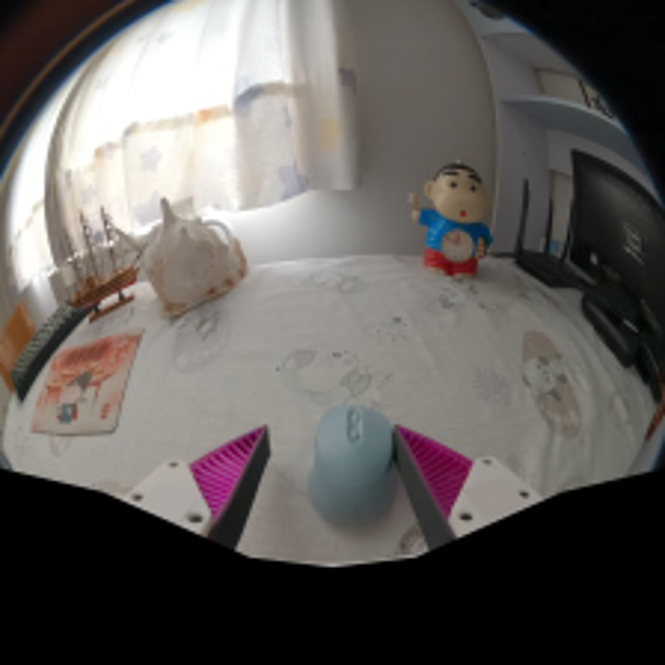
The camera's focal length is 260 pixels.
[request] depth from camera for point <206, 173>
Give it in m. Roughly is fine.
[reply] 0.51
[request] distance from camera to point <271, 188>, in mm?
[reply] 508
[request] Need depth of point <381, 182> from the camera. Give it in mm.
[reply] 633
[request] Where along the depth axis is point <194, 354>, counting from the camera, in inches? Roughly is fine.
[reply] 12
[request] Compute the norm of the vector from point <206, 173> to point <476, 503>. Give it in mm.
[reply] 736
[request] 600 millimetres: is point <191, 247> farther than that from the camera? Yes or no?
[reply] No.
